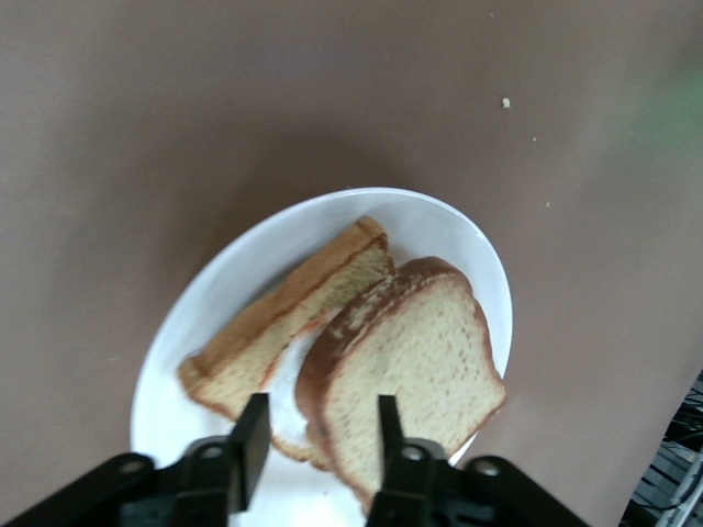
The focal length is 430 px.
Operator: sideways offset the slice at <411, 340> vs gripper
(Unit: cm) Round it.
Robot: 4 centimeters to the right
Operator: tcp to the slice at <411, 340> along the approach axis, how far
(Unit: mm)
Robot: 38 millimeters
